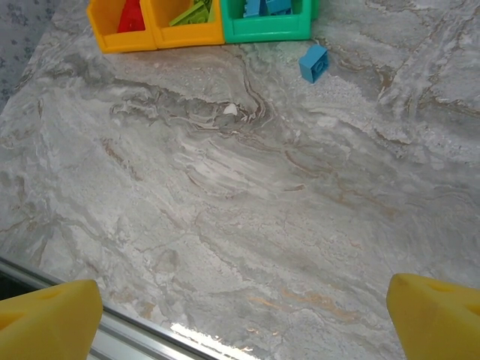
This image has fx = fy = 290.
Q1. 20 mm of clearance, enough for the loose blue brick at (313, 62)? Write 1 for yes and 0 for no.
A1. 0

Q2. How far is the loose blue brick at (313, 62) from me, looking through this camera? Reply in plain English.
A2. The distance from the camera to the loose blue brick at (313, 62) is 352 mm.

